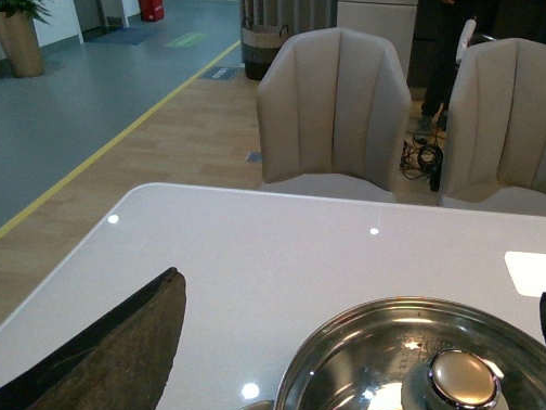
tell me up or down in the wrist image to point at the pot at (x=334, y=362)
Tell me briefly. Move down in the image.
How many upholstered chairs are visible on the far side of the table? There are two upholstered chairs visible.
What's the remaining forward stroke to the pot at (x=334, y=362)? Tell me briefly. Estimated 16.6 centimetres.
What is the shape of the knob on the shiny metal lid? Round
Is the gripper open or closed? Open
